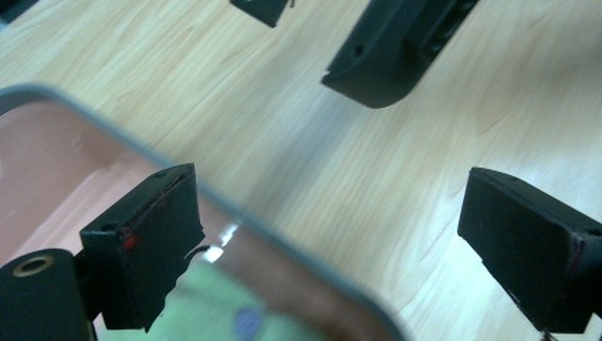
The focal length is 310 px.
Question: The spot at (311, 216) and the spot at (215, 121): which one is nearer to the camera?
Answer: The spot at (311, 216).

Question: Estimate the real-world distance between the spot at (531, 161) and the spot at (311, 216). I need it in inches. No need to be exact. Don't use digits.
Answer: Six inches.

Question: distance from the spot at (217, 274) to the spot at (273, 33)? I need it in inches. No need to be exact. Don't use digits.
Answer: Nine inches.

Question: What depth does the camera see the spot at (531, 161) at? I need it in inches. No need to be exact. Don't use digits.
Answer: Nine inches.

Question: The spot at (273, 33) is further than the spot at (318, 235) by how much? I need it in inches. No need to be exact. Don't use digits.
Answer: Three inches.

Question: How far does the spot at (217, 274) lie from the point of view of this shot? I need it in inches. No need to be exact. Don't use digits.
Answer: Eight inches.

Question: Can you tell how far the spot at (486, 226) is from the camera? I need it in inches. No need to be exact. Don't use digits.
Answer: Three inches.

